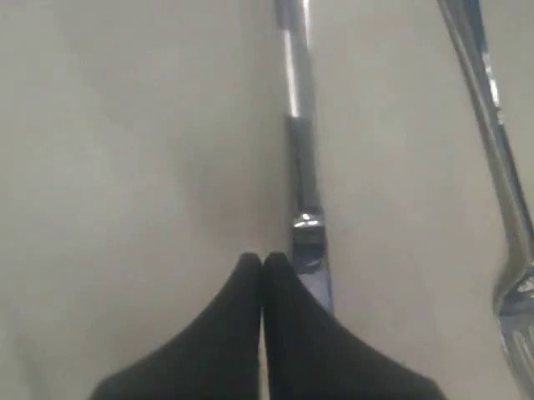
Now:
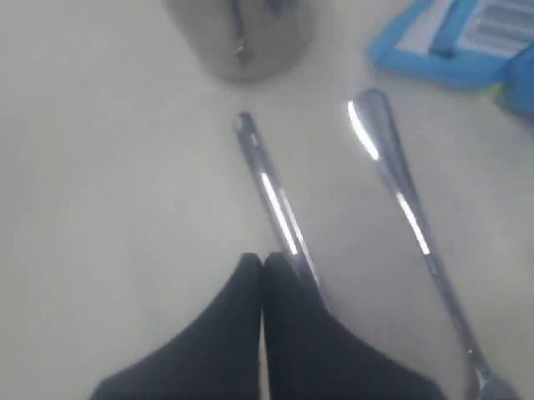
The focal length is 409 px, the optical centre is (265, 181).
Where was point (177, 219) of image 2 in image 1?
[167, 40]
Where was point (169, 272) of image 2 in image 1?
[156, 117]
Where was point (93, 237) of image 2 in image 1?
[26, 51]
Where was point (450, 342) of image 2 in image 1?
[494, 222]
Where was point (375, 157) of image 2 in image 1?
out of view
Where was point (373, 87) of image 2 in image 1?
out of view
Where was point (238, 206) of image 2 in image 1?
[261, 32]
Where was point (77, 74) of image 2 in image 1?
out of view
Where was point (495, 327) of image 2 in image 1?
out of view
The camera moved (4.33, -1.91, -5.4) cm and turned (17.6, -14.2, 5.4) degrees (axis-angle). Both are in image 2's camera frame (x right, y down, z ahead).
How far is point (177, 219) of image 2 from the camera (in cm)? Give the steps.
Match in image 1: (167, 40)
Lens distortion: small
With the camera's turn undone = (167, 40) rotated by (-17.6, 14.2, -5.4) degrees = (267, 178)
Parallax in x = 267 − 177 = 90 px
Pixels from centre = 267 − 265 = 2 px
Depth = (focal length × move right − pixels from centre × move ahead) / parallax = (409 × 4.33 − 2 × (-5.4)) / 90 = (1770.97 − (-10.8)) / 90 = 1781.77 / 90 = 19.8 cm
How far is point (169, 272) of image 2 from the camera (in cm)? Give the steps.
Match in image 1: (156, 117)
Lens distortion: small
With the camera's turn undone = (156, 117) rotated by (-17.6, 14.2, -5.4) degrees = (261, 250)
Parallax in x = 261 − 169 = 92 px
Pixels from centre = 261 − 265 = -4 px
Depth = (focal length × move right − pixels from centre × move ahead) / parallax = (409 × 4.33 − (-4) × (-5.4)) / 92 = (1770.97 − 21.6) / 92 = 1749.37 / 92 = 19.0 cm
